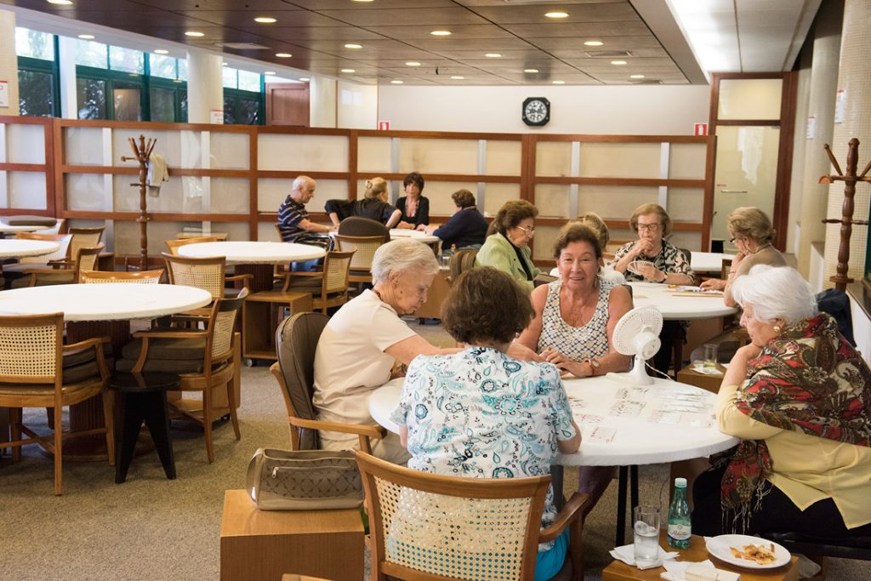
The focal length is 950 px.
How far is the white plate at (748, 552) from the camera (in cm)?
254.1
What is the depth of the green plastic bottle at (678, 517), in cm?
257.8
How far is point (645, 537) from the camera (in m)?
2.500
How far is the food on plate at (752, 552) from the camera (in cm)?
250.8
